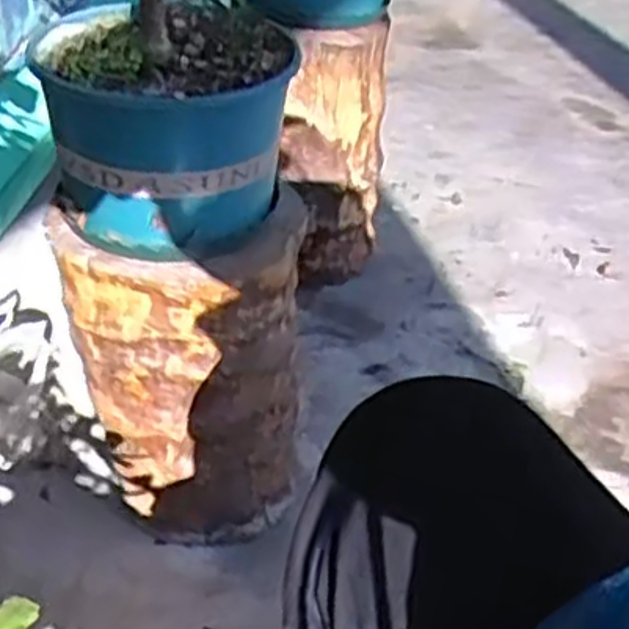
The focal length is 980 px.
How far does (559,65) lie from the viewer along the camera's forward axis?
1873mm

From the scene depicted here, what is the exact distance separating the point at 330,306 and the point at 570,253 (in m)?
0.358

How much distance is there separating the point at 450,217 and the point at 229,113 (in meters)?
0.759

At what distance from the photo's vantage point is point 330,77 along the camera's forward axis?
1077 mm

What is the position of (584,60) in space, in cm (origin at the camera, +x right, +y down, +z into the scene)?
(52.1, -49.1, 188.6)

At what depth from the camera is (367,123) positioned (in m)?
1.139

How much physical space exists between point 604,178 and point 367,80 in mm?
569

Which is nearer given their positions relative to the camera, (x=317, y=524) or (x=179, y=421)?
(x=317, y=524)

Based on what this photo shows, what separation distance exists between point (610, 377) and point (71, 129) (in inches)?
27.71

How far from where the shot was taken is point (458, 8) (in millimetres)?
2058

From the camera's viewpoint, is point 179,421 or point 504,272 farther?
point 504,272

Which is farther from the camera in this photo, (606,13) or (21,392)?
(606,13)

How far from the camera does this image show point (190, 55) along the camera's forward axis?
2.514 feet

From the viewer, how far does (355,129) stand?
113.1 centimetres

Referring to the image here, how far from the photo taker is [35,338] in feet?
3.730

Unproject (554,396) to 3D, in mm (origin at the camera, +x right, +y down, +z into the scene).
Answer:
(270, 92, 1109)

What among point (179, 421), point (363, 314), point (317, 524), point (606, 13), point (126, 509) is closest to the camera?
point (317, 524)

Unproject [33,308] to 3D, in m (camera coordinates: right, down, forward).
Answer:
(-0.348, -0.008, 1.203)

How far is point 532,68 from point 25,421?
127.9 cm

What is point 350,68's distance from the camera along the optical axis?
3.560ft

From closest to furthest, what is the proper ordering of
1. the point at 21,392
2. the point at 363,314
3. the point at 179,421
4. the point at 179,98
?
the point at 179,98 < the point at 179,421 < the point at 21,392 < the point at 363,314

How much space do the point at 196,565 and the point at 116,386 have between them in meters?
0.198

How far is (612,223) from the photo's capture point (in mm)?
1419
